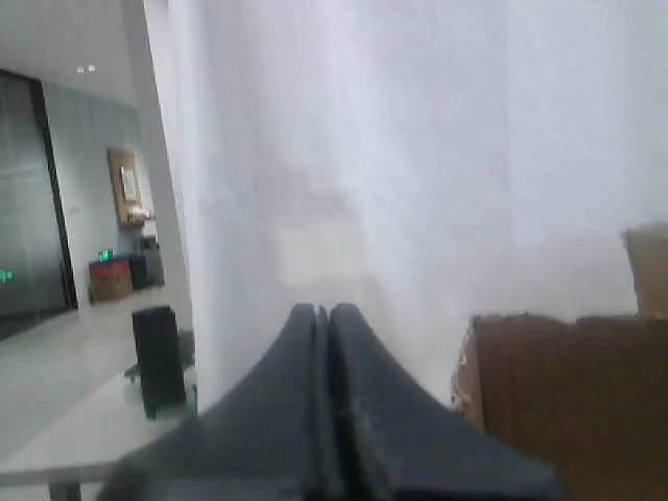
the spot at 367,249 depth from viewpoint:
25.7 inches
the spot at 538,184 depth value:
25.9 inches
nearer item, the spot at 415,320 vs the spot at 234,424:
The spot at 234,424
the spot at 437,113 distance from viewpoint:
25.5 inches
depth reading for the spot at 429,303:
26.2 inches
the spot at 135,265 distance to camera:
135.9 inches
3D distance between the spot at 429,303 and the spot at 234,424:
24.3 inches
